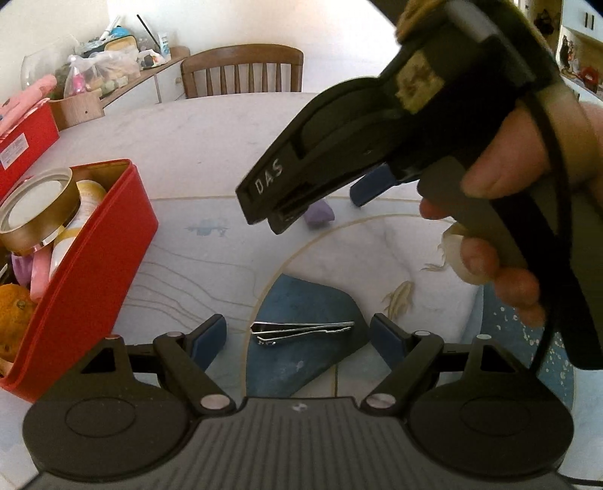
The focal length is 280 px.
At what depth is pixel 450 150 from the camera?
0.088 m

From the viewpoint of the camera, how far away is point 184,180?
26.4cm

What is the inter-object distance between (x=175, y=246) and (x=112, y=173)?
3.36 inches

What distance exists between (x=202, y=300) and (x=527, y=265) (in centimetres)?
17.7

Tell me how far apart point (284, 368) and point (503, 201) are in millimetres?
131

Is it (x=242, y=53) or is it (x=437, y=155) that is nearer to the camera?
(x=437, y=155)

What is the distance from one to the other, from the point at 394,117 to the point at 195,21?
3.749 feet

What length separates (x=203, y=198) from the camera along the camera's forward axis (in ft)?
0.798

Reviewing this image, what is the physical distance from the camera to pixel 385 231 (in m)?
0.215

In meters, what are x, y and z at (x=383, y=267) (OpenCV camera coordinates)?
(0.060, 0.011, 0.192)

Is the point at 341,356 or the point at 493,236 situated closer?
the point at 493,236

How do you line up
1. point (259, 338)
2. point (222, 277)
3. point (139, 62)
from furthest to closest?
point (139, 62)
point (222, 277)
point (259, 338)

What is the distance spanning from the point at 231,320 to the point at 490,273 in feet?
0.463

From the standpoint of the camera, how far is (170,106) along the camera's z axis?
1.400ft

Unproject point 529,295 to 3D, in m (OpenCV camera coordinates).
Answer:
(0.085, 0.016, 0.078)

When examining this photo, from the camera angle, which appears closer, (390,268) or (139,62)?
(390,268)

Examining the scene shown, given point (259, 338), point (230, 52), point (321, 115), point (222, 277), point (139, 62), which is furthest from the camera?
point (230, 52)

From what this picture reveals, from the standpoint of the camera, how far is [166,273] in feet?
0.616

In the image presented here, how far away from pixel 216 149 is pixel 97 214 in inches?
7.57

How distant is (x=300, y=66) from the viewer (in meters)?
0.821

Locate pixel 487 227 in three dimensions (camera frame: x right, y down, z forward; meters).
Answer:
(0.073, -0.010, 0.091)

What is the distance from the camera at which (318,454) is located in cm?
4.2

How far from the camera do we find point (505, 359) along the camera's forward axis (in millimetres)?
66
